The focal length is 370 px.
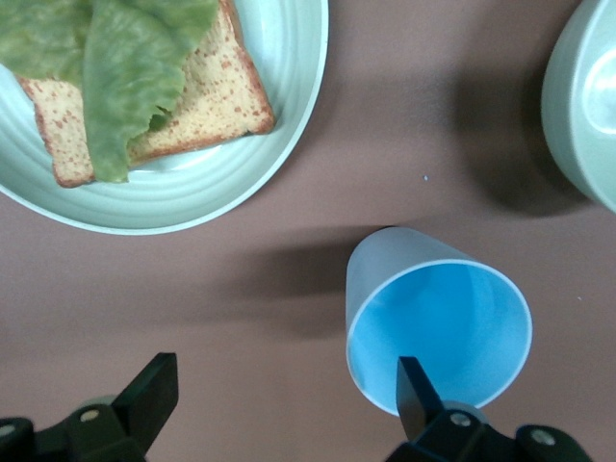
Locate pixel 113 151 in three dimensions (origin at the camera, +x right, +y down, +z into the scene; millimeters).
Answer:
(-91, -39, 171)

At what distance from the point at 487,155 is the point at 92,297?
0.26m

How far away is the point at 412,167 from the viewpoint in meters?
0.21

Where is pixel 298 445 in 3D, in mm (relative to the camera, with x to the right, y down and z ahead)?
(-9, 155, 274)

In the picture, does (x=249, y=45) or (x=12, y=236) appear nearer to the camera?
(x=249, y=45)

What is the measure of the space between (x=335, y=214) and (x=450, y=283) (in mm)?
77

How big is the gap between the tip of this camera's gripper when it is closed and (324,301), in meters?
0.08

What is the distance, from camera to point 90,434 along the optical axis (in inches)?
3.78

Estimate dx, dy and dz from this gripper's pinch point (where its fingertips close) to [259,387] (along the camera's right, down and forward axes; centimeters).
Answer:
(-2.5, 4.3, 9.3)

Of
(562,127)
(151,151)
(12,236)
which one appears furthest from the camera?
(12,236)

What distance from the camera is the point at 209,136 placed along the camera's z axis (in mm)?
183

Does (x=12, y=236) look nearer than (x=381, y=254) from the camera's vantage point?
No

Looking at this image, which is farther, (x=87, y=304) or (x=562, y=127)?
(x=87, y=304)

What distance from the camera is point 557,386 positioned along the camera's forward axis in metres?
0.26

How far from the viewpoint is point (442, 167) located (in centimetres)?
21.5

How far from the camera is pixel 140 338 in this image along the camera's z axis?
0.798ft

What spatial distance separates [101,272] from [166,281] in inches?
1.58

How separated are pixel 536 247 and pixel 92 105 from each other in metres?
0.26

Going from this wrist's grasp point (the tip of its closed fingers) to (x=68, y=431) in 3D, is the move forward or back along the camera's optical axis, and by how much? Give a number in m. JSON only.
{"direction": "back", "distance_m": 0.066}

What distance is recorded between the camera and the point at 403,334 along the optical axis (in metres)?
0.22

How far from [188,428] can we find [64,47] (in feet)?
0.81

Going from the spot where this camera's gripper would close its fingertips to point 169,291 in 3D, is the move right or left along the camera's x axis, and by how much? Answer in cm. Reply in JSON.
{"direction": "left", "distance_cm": 7.8}

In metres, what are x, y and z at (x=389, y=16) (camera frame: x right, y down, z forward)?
(0.040, -0.113, 0.191)

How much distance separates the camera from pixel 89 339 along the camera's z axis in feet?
0.80

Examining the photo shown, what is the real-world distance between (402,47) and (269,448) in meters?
0.28

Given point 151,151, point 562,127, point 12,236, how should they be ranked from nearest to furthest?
point 562,127
point 151,151
point 12,236

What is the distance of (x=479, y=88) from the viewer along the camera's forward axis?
0.20 metres
